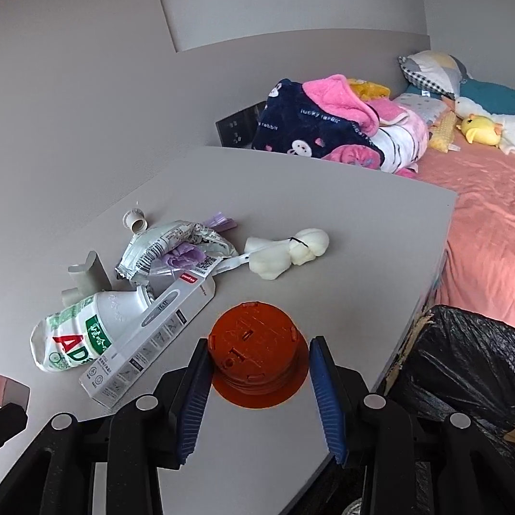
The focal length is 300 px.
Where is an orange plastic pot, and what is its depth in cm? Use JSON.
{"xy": [257, 349], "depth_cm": 10.9}
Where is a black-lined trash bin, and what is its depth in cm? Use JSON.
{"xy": [502, 383], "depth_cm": 26.9}
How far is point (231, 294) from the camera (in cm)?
26.5
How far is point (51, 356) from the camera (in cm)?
21.0
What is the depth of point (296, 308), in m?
0.24
